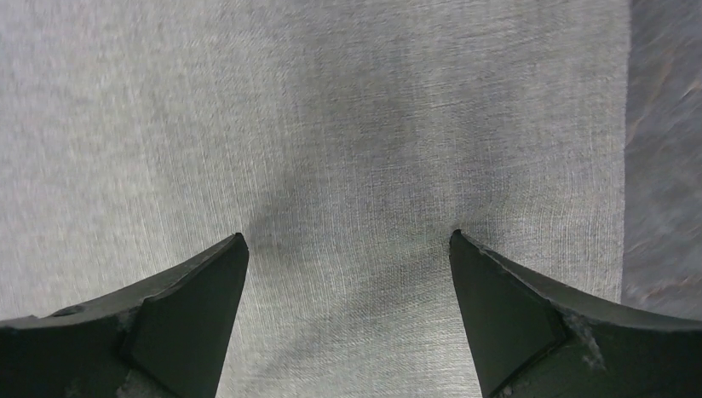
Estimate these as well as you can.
What's the camera's distance to point 184,139? Measure in meters. Round it. Tell me briefly. It's about 0.15 m away.
Relative to the camera, is point 393,360 farther off than point 441,135? yes
Estimate how far point 170,34 lies from point 441,135 in the physical scene. Measure in meters. Round it. Tell me briefly. The distance is about 0.11 m.
How far is point 615,112 from point 393,360? Measure in meters. Round it. Tell me briefly. Just about 0.14 m.
Given 0.089 m, is point 615,112 nearer the camera than that? no
closer to camera: point 208,372 or point 170,34? Tell me briefly. point 208,372
